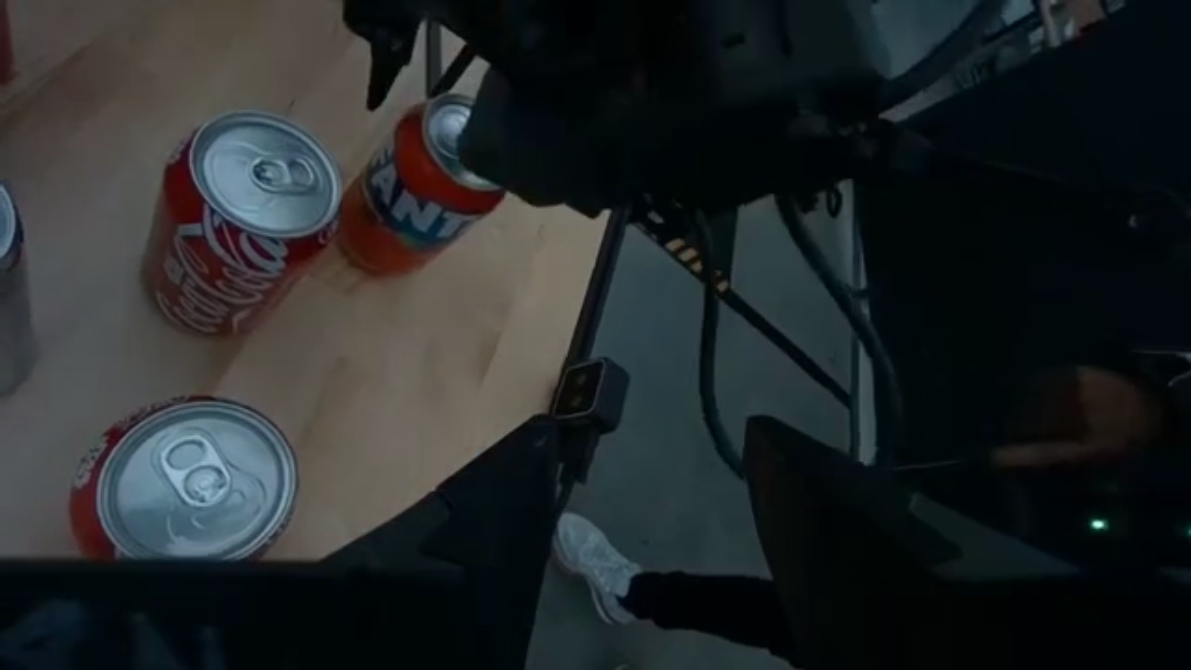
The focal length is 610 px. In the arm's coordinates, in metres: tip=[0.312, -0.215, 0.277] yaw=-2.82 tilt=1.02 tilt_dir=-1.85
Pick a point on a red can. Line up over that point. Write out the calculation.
Red can: pixel (415, 198)
Going straight down, the gripper lands at: (241, 553)
Offset right in the image: about 0.020 m
Offset up in the image: about 0.167 m
Image right, in the arm's axes = (cos(yaw), sin(yaw)) = (cos(-2.82), sin(-2.82)) = (-0.949, -0.316)
Image up, in the arm's axes = (-sin(yaw), cos(yaw)) = (0.316, -0.949)
Move = offset right * image right + offset up * image up = 0.020 * (-0.949, -0.316) + 0.167 * (0.316, -0.949) = (0.034, -0.165) m
Target = tip + move = (0.312, -0.215) + (0.034, -0.165) = (0.346, -0.380) m
Distance to move = sqrt(0.034^2 + (-0.165)^2) = 0.168 m
Lined up before the move (within 0.02 m)? 0.168 >= 0.02, so no
